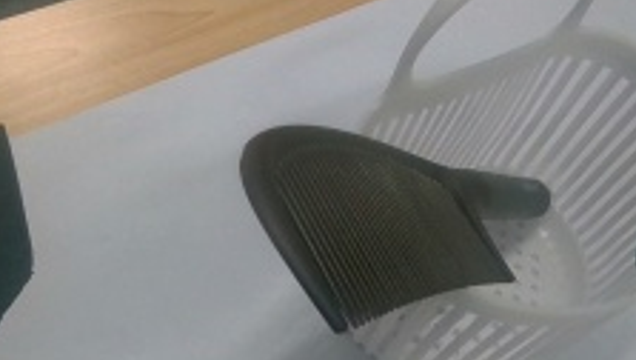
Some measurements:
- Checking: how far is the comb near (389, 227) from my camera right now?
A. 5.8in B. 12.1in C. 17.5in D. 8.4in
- A
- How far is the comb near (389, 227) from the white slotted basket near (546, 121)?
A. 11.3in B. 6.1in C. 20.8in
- B
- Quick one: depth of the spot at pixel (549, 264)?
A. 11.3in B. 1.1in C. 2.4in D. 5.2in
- A
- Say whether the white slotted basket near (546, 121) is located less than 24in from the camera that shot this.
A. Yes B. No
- A
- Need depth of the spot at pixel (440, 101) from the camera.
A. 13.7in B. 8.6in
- B
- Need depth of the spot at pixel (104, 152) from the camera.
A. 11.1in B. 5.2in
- A
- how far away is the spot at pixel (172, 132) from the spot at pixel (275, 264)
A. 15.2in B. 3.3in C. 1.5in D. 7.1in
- B
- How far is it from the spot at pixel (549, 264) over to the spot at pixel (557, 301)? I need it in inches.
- 0.7in
